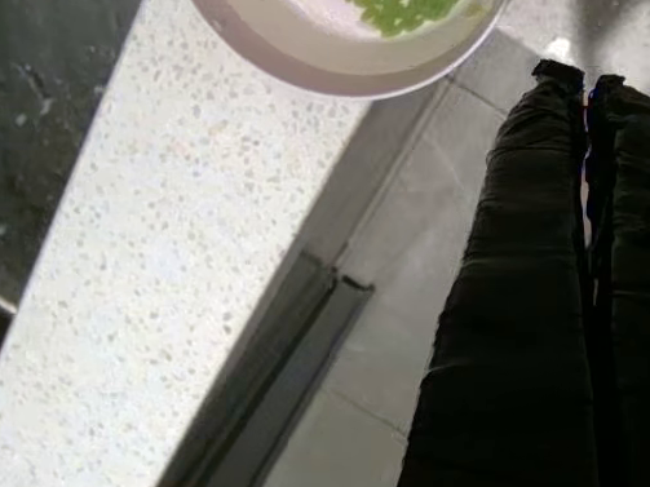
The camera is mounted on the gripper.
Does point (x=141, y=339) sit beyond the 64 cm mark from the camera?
no
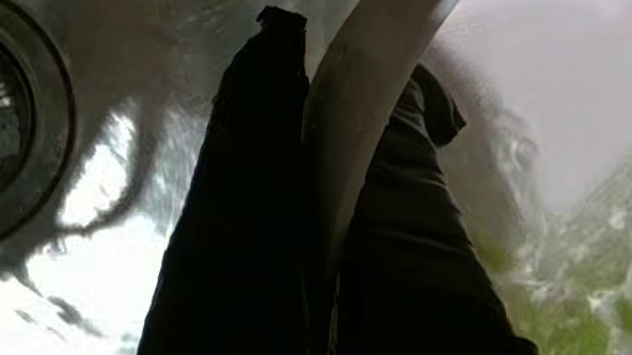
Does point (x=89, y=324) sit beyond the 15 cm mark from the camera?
yes
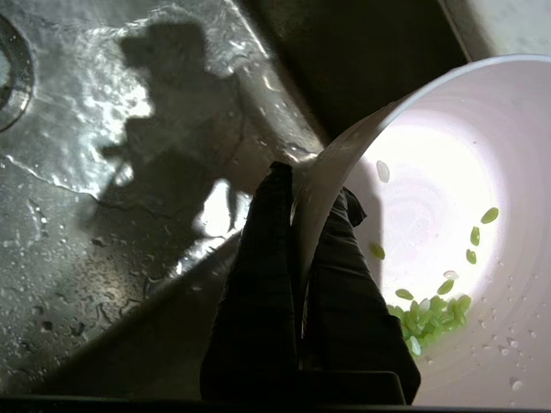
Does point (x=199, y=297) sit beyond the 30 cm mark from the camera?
yes
